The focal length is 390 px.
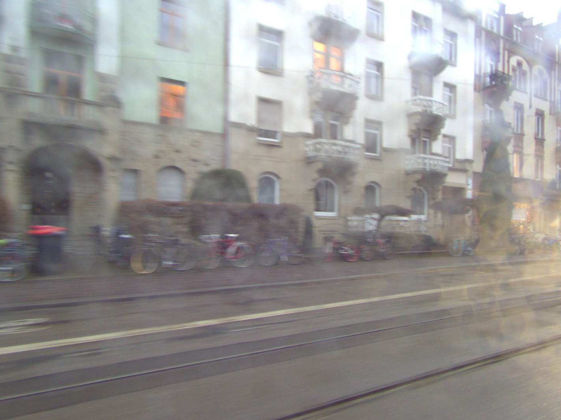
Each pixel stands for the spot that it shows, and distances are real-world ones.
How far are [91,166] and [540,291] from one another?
14422 mm

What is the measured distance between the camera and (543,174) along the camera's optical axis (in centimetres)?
3565

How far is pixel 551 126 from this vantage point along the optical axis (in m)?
36.5

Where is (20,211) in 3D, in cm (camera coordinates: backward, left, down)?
(-1304, 918, 6)

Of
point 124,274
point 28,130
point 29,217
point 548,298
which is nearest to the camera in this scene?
point 548,298

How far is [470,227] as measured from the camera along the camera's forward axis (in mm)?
29259

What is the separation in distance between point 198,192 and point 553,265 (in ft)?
44.3

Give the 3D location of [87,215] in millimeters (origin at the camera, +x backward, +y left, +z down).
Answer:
(-14282, 7365, 197)

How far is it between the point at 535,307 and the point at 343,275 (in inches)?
179

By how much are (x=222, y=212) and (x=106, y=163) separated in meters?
4.99

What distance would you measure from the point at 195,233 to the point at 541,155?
3489cm

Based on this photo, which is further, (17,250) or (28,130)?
(28,130)

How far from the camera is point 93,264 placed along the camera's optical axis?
35.0ft

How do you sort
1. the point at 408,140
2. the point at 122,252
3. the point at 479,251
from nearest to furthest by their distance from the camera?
the point at 122,252
the point at 479,251
the point at 408,140

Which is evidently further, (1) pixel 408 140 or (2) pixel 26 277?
(1) pixel 408 140

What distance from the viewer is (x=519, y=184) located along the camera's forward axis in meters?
33.5

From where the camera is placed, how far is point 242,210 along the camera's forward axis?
12015mm

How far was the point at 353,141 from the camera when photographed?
68.7 feet

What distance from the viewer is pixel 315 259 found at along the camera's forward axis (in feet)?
43.8

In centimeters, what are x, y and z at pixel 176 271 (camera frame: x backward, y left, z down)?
(-1041, 287, 162)

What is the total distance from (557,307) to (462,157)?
76.1 ft

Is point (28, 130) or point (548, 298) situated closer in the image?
point (548, 298)

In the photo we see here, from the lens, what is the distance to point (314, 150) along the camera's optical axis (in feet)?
64.9
